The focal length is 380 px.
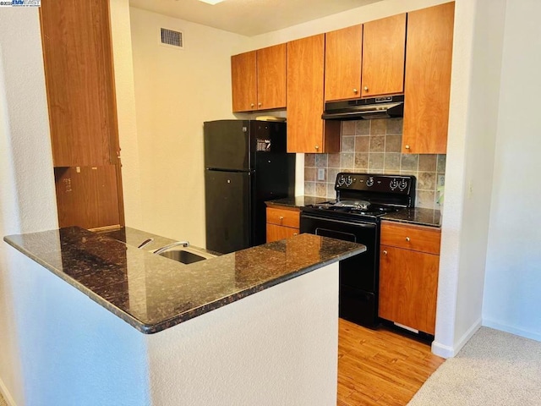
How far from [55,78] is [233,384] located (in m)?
1.53

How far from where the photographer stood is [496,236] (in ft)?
9.46

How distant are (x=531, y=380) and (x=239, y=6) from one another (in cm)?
338

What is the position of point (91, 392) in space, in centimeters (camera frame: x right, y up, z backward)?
(-55, -58, -116)

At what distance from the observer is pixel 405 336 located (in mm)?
2816

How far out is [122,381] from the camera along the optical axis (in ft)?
3.15

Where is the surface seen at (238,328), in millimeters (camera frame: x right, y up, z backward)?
(-89, -353, -1065)

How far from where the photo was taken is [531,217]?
8.92 feet

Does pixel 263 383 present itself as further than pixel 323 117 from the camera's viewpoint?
No

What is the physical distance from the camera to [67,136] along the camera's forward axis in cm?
176

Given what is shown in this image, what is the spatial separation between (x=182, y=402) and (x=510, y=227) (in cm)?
276

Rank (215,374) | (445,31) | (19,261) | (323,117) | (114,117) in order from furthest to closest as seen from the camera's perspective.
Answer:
(323,117)
(445,31)
(114,117)
(19,261)
(215,374)

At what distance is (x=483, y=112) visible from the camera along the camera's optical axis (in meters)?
2.54

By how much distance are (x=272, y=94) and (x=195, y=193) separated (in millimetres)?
1231

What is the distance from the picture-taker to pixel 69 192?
6.85 feet

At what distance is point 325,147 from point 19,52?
2.37 m

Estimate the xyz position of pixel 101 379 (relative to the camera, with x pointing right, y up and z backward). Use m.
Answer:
(-0.49, -0.50, -1.08)

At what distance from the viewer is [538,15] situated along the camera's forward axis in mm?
2564

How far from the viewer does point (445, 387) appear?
2.21 metres

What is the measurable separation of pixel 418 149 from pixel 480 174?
1.48 ft

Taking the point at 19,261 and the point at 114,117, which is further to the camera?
the point at 114,117

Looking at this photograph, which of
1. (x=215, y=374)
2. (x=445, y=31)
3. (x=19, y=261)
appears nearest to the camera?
(x=215, y=374)

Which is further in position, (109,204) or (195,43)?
(195,43)
